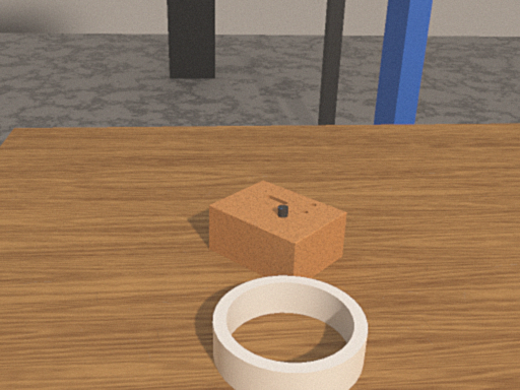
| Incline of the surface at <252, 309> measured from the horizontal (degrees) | 90° |
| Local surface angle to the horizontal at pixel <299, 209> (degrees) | 1° |
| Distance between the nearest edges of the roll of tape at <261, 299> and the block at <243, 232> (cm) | 1.8 cm |
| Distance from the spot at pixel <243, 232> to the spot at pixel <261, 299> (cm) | 6.3 cm |
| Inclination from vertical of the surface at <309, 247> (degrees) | 0° |
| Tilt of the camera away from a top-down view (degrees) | 64° |
